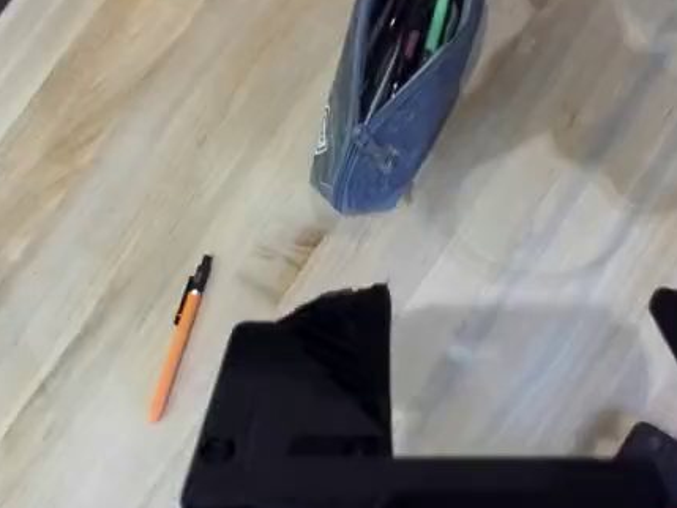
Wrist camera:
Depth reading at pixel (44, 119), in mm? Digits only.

569

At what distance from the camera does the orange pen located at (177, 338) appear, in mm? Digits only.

498

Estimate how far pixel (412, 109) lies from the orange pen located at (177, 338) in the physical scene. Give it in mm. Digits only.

271

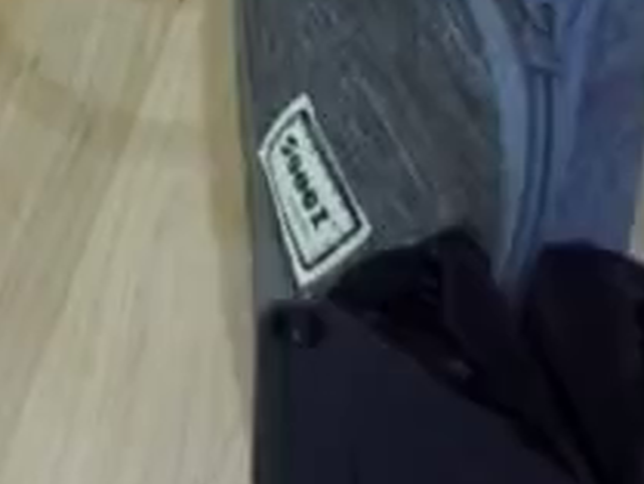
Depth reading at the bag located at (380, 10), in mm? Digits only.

228

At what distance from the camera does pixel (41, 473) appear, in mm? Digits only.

247

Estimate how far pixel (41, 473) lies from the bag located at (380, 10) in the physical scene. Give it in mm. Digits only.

124

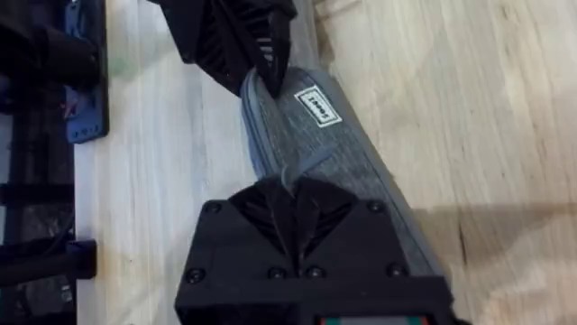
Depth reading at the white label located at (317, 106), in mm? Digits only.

234

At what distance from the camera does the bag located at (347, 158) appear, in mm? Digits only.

224

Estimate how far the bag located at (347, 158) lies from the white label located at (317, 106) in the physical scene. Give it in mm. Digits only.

43

